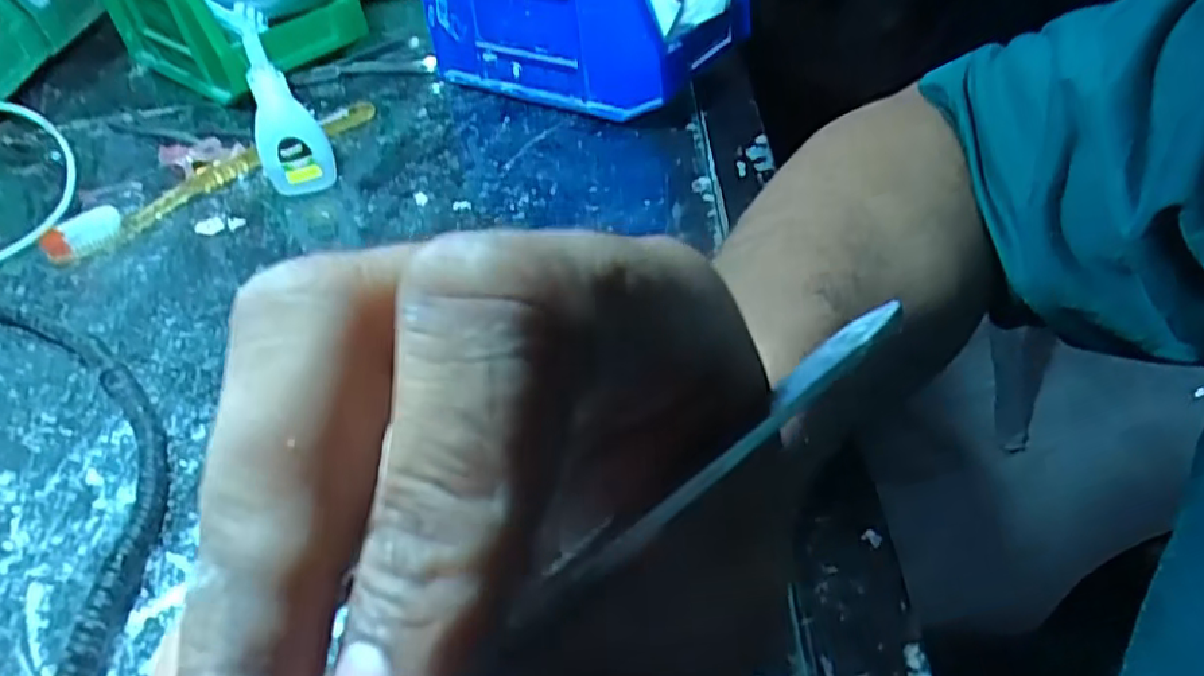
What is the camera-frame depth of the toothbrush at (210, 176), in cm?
45.9
